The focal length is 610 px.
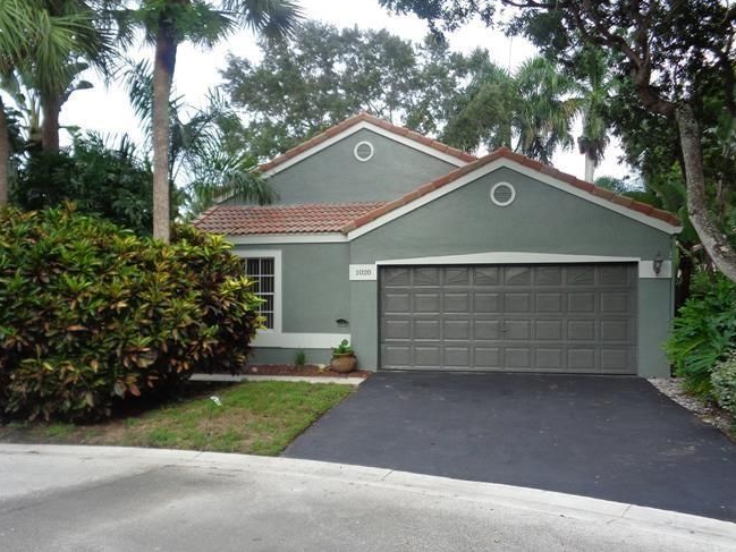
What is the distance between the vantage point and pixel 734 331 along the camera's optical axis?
335 inches

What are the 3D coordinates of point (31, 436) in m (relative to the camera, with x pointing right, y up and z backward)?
(-4.66, -2.23, -8.25)

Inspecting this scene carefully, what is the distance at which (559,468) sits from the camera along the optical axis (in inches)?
255

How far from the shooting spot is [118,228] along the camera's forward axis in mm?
10114

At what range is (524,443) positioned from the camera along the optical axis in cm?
739

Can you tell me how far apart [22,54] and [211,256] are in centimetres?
406

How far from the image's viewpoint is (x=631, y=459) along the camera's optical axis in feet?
21.9

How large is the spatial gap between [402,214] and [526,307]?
3065mm

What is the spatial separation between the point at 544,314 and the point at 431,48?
25552mm

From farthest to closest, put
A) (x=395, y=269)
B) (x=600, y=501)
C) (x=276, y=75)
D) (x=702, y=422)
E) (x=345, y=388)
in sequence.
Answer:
(x=276, y=75) > (x=395, y=269) > (x=345, y=388) > (x=702, y=422) > (x=600, y=501)

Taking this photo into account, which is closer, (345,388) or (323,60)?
(345,388)

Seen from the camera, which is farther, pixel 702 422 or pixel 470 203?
pixel 470 203

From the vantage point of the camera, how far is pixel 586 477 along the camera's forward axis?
618 cm

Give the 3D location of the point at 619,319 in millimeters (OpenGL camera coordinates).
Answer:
(4687, -808, -11354)

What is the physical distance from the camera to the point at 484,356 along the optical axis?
11.9m

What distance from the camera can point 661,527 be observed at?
4982 mm

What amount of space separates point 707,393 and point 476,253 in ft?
15.3

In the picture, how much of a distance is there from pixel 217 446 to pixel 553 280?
7.18 metres

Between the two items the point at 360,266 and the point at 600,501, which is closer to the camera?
the point at 600,501

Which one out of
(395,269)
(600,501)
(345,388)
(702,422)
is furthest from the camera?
(395,269)

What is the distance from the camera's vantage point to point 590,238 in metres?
11.4

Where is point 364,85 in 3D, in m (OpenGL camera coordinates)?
(-0.20, 10.15, -32.70)

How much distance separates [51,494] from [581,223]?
955 cm
